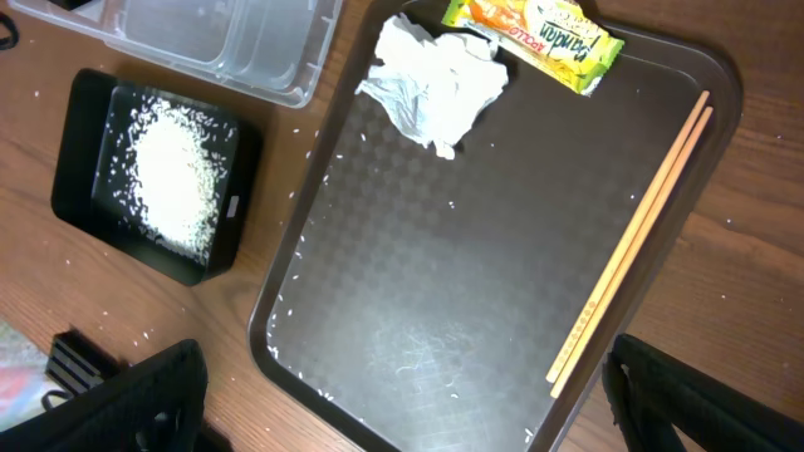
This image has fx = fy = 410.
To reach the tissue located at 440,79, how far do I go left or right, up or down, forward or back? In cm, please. 3.2 to the right, 4.1 up and 27.5 forward
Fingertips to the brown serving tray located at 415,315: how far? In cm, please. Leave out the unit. 27.8
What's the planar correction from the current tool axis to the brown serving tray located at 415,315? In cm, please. 1.4 to the right and 15.7 down
